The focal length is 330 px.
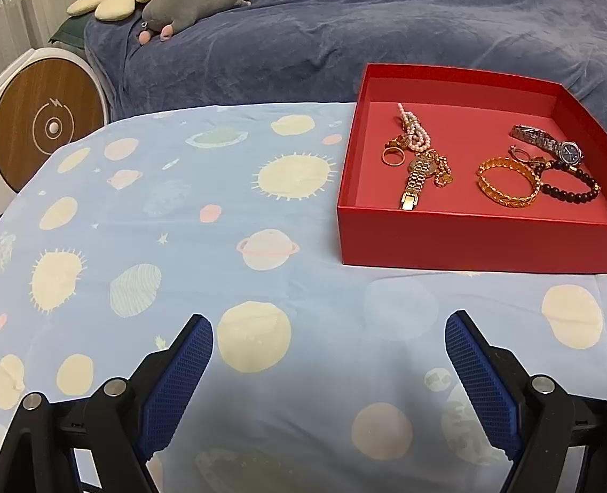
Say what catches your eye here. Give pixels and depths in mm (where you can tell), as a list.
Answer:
- blue-grey cover [408, 6]: 732 mm
- gold watch [415, 182]: 239 mm
- red open box [488, 243]: 167 mm
- pink bead strand [413, 128]
- silver watch [547, 144]: 254 mm
- light blue planet-print cloth [141, 256]: 240 mm

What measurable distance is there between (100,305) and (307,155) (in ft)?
0.716

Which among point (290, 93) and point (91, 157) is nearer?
point (91, 157)

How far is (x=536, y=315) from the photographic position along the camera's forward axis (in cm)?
16.0

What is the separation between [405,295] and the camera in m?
0.188

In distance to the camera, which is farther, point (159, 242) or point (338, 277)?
point (159, 242)

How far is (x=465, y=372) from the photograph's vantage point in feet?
0.283

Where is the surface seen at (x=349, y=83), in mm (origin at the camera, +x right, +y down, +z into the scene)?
(109, -403, 743)

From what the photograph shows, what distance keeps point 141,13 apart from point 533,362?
1345 millimetres

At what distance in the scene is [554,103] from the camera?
0.280 m

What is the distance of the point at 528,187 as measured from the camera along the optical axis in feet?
0.753

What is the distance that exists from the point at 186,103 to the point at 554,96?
0.938 metres

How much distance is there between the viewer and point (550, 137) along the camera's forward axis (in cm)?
25.8

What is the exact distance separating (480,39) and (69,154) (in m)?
0.855

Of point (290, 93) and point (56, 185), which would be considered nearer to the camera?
point (56, 185)

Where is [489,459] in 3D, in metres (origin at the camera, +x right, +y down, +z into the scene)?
(0.087, 0.105, 0.117)

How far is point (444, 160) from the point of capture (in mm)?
262

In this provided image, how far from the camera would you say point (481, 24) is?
1.972 feet
